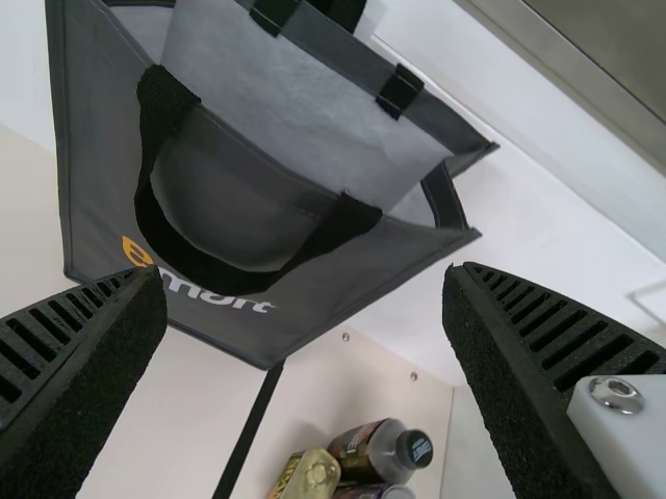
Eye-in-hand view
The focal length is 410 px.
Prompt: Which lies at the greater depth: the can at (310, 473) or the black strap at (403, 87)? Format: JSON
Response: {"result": "can"}

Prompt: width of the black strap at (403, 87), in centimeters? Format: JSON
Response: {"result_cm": 3.5}

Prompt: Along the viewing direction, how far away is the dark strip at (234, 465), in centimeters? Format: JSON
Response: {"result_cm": 49.6}

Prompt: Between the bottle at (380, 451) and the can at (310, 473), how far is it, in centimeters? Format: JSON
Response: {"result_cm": 9.7}

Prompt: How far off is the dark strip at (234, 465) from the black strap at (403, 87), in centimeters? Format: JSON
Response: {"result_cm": 46.4}

